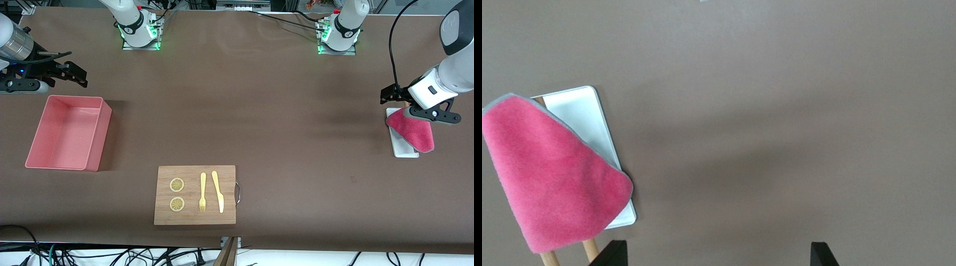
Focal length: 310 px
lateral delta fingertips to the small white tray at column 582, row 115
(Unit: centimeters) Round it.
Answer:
left: 24 centimeters
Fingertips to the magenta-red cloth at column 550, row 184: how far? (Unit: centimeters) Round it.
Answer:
roughly 31 centimeters
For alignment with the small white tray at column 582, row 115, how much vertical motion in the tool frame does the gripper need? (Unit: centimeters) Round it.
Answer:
up: 6 centimeters
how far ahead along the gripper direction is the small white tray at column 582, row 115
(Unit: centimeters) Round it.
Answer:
roughly 32 centimeters
